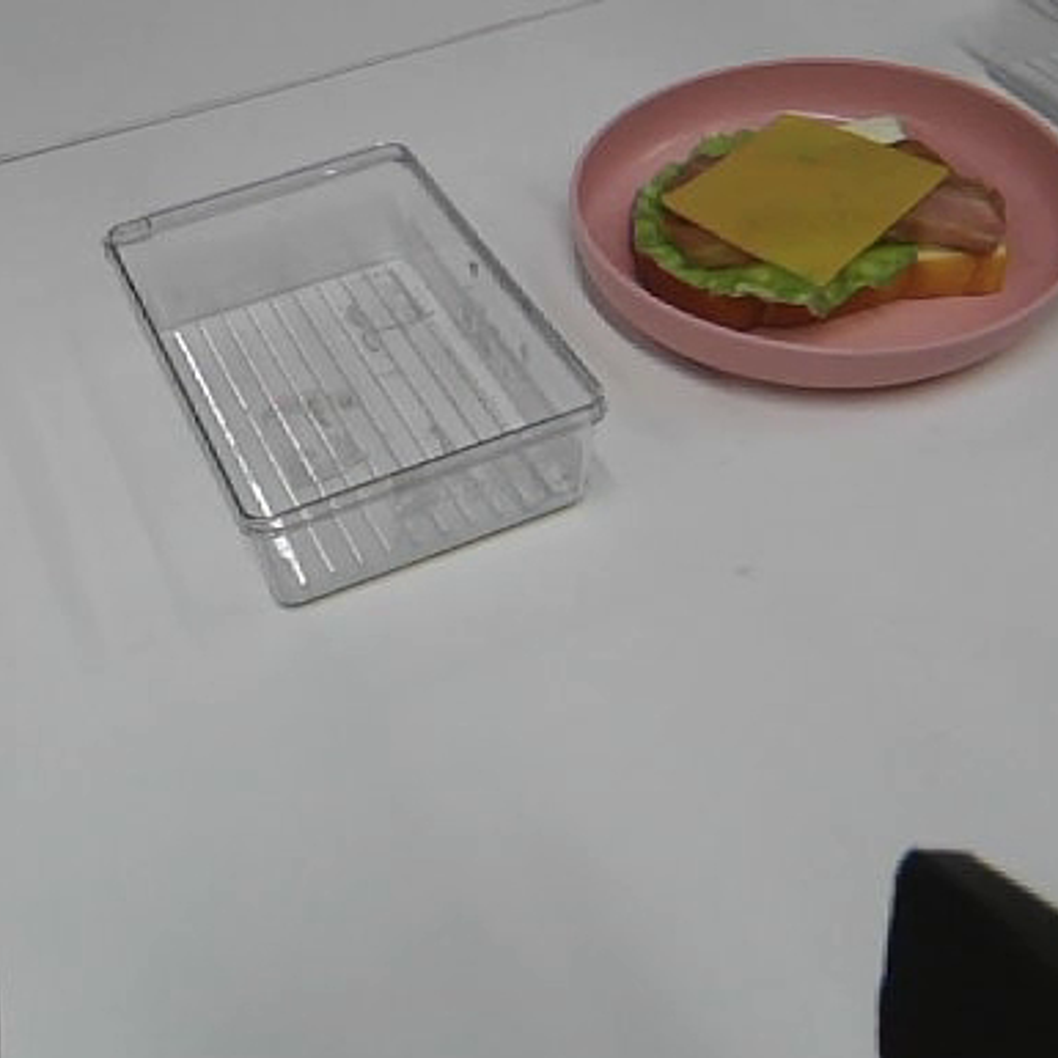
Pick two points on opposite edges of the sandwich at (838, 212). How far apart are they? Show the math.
Real span ≈ 15.1 cm
Opposite edges: (632, 247), (992, 187)
Apparent span = √((992 − 632)² + (247 − 187)²) = 365 px
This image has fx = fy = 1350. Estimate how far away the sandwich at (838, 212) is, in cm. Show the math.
Distance from the camera = focal length × real span / apparent span = 1350 × 15.1 / 365 = 55.8 cm
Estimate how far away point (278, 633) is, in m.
0.470
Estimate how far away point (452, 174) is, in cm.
64.9
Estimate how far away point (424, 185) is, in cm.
55.4
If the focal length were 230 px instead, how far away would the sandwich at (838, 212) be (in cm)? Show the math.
Distance from the camera = focal length × real span / apparent span = 230 × 15.1 / 365 = 9.5 cm
